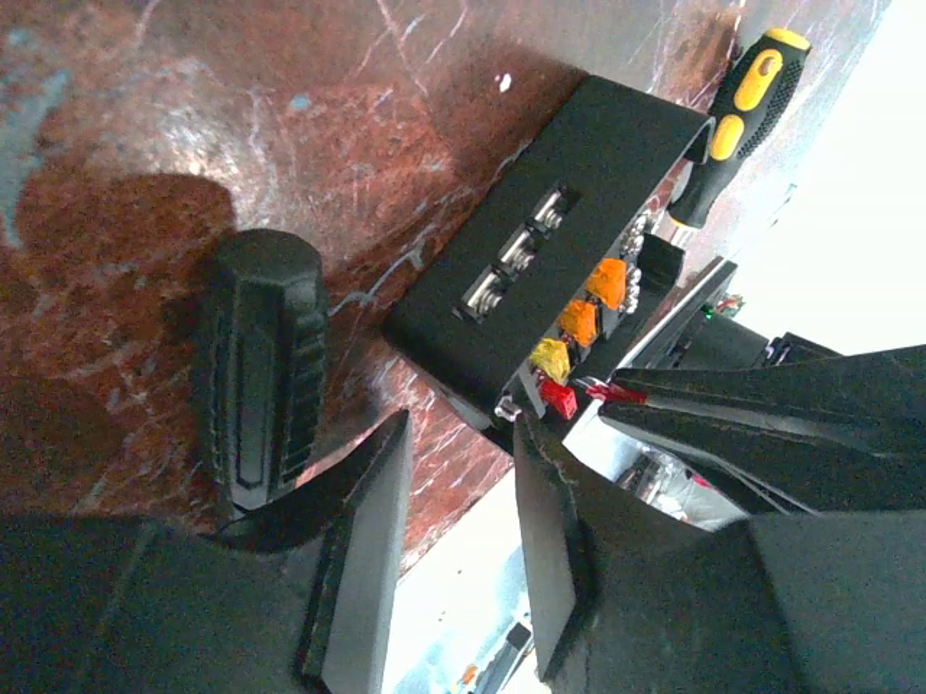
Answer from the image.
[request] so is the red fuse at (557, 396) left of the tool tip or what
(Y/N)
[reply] N.
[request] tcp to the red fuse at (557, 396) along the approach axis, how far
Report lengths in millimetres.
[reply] Around 12 mm to go.
